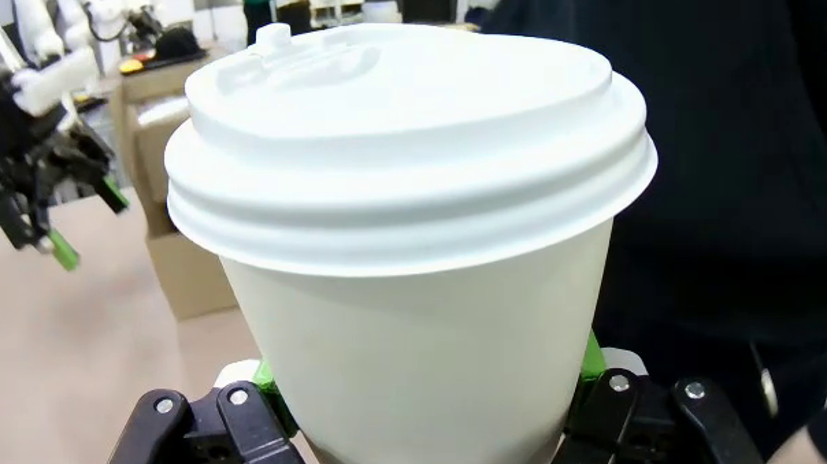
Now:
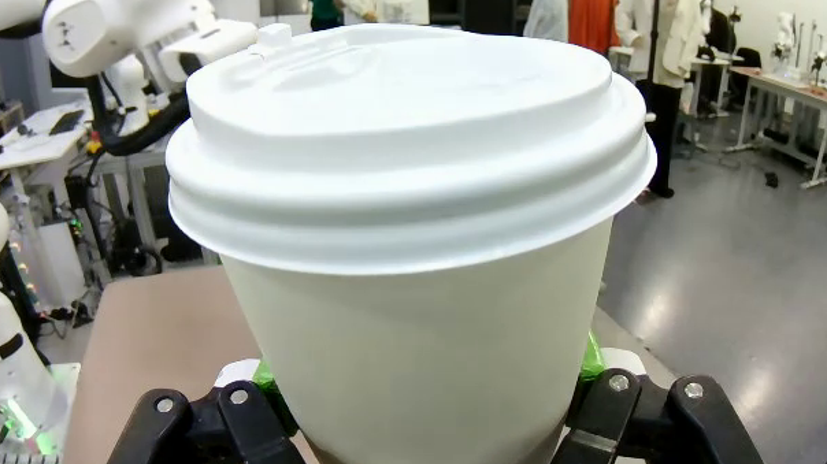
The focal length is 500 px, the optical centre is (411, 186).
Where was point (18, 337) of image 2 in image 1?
out of view
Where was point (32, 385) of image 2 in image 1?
out of view
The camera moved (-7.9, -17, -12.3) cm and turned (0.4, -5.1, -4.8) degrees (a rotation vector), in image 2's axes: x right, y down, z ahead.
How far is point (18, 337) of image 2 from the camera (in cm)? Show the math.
Same point in image 1: out of view, so can't triangulate
Depth ≈ 60.0 cm
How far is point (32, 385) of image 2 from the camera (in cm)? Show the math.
Same point in image 1: out of view, so can't triangulate
Depth ≈ 61.0 cm
